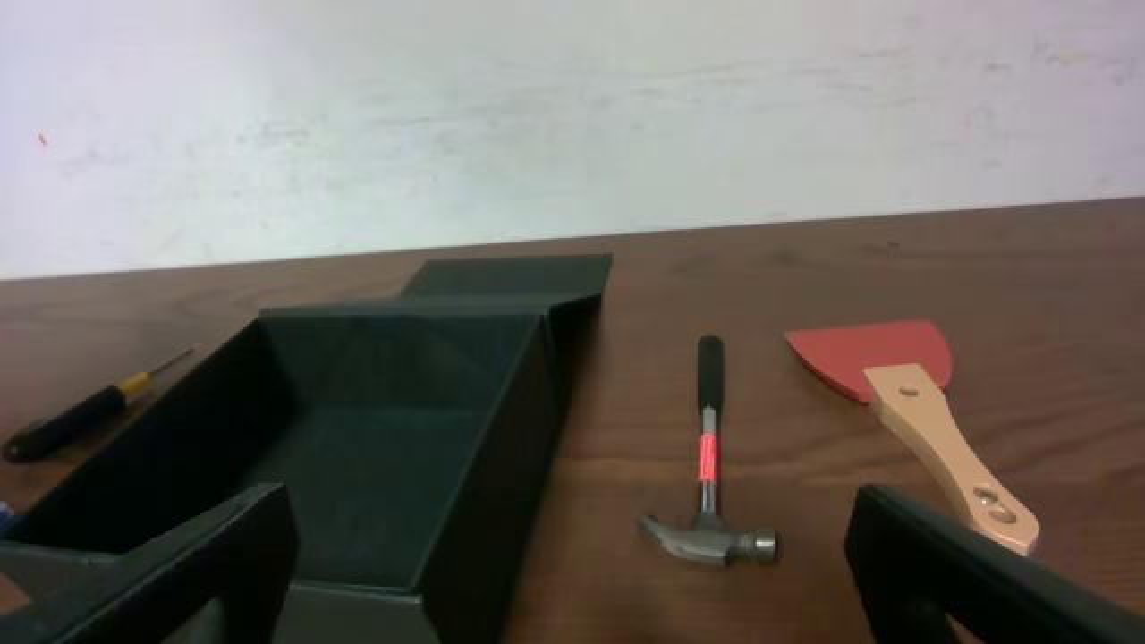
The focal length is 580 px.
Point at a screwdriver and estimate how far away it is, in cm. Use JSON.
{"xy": [45, 435], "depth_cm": 40.9}
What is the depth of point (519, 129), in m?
0.570
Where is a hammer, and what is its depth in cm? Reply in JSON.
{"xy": [709, 544], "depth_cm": 26.8}
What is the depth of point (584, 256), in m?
0.574
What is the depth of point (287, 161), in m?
0.622
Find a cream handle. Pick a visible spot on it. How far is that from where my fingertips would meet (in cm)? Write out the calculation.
Where the fingertips would meet: at (566, 532), depth ≈ 9.5 cm
Cream handle: at (907, 401), depth ≈ 32.3 cm
Ahead = object depth − fingertip depth = 32.3 − 9.5 = 22.8 cm
Right of the fingertips ≈ 19.1 cm
Down from the fingertips ≈ 1.1 cm
Total distance = √(ahead² + right² + down²) = √(22.8² + 19.1² + 1.1²) = 29.8 cm
